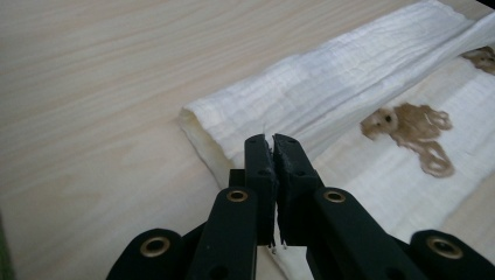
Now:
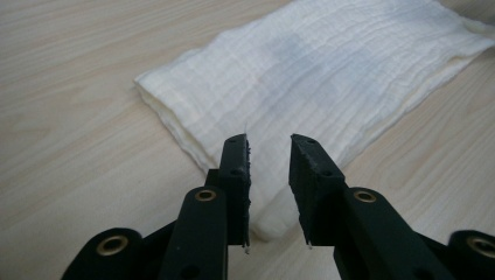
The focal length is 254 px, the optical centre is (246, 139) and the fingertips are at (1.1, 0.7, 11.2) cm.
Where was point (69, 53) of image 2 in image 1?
[118, 102]
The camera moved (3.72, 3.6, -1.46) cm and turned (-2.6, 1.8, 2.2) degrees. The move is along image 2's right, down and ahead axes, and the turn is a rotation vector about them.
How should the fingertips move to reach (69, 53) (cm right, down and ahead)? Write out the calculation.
Same point in image 1: (118, 102)
Lens distortion: small
With the camera's turn undone = (118, 102) rotated by (2.6, -1.8, -2.2) degrees = (105, 95)
Parallax in y = 95 − 53 = 42 px
Pixels from centre = 95 − 139 = -44 px
Depth = (focal length × move down − pixels from centre × move ahead) ÷ parallax = (254 × 3.6 − (-44) × (-1.46)) ÷ 42 = (914.4 − 64.24) ÷ 42 = 850.16 ÷ 42 = 20.2 cm
Right of the camera ≈ -14.3 cm
Down from the camera ≈ -7.0 cm
From the fingertips = (right, down, depth) − fingertips = (-14.3, -7.0, 20.2) − (1.1, 0.7, 11.2) = (-15.4, -7.7, 9.0) cm
Would closing now pinch that exact spot? no
